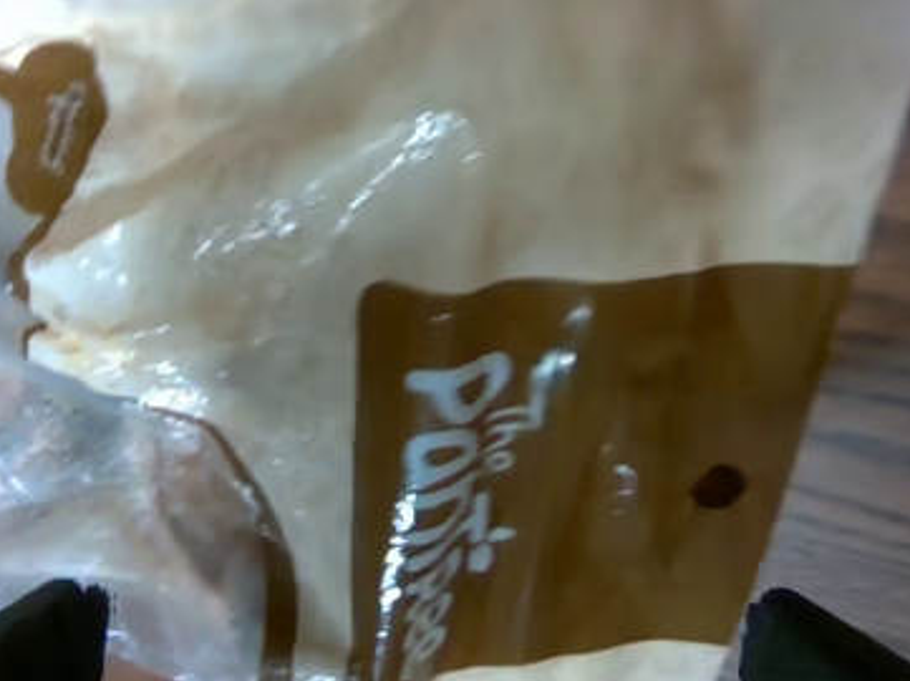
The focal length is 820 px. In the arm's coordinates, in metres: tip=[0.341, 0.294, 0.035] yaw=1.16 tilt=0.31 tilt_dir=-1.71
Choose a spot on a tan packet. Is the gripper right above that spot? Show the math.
Tan packet: at (404, 152)
Spot straight below the gripper: (502, 438)
Error right in the image ≈ -0.017 m
Error up in the image ≈ 0.042 m
Image right, in the arm's axes = (cos(yaw), sin(yaw)) = (cos(1.16), sin(1.16)) = (0.399, 0.917)
Image up, in the arm's axes = (-sin(yaw), cos(yaw)) = (-0.917, 0.399)
Move = error right · image right + error up · image up = -0.017 · (0.399, 0.917) + 0.042 · (-0.917, 0.399) = (-0.045, 0.001) m
New position = tip + move = (0.341, 0.294) + (-0.045, 0.001) = (0.296, 0.295) m
Distance to move = √((-0.045)² + 0.001²) = 0.045 m
Lined up (within 0.02 m)? 0.045 ≥ 0.02, so no
